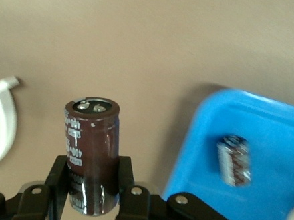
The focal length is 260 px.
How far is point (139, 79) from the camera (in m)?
0.295
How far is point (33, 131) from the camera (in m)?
0.326
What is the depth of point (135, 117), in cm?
30.4
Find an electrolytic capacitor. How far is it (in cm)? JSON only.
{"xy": [90, 152], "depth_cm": 13.3}
